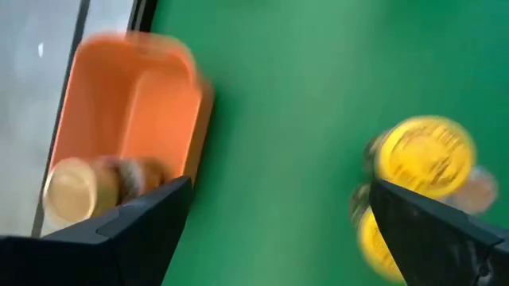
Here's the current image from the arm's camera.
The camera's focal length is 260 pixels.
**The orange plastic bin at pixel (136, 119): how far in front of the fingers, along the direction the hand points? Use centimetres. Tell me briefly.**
The orange plastic bin at pixel (136, 119): 22.7 centimeters.

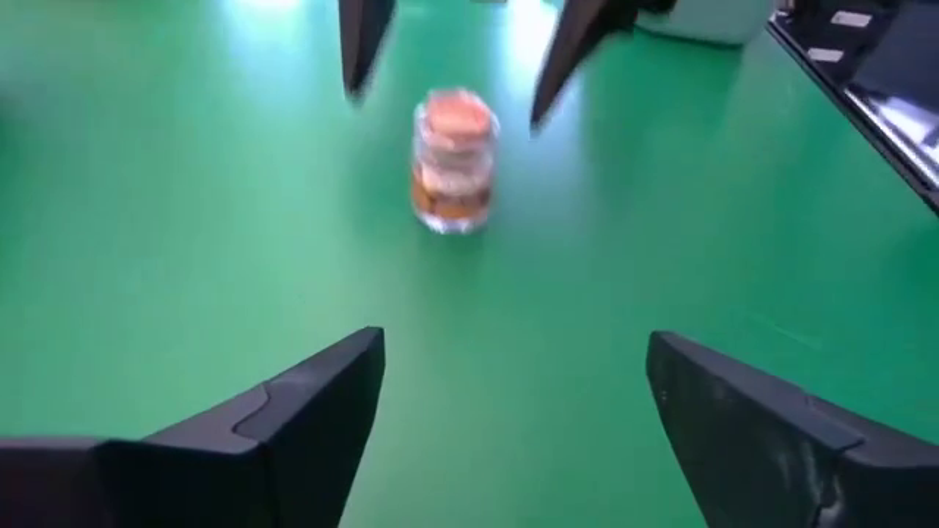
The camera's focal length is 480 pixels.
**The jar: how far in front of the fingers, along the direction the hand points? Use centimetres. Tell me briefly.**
The jar: 11.1 centimeters.

